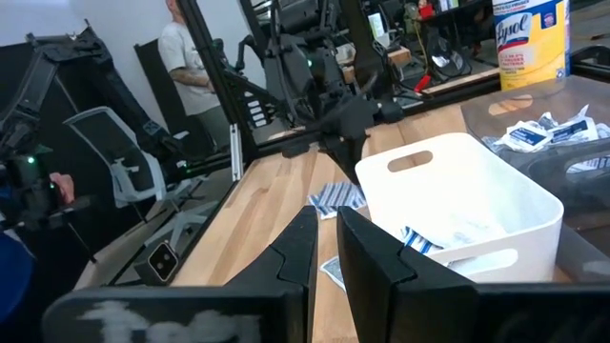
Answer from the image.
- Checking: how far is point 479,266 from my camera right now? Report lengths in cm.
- 23.8 cm
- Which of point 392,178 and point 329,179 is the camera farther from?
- Point 329,179
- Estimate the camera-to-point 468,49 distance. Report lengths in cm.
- 352.5 cm
